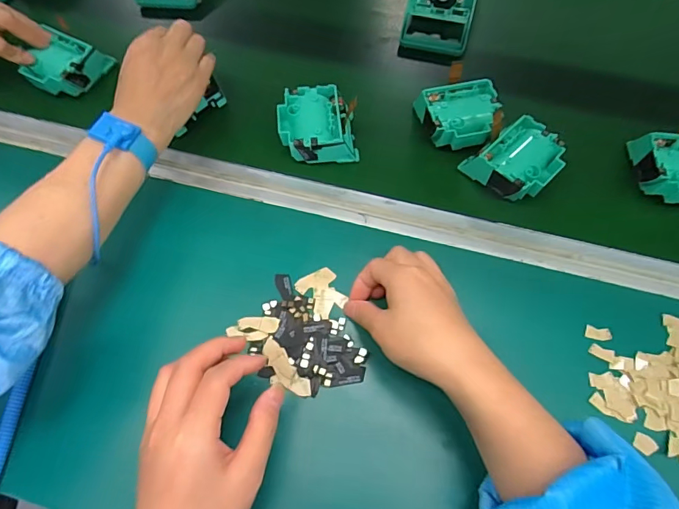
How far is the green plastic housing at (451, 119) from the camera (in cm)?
45.6
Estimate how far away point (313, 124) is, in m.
0.438
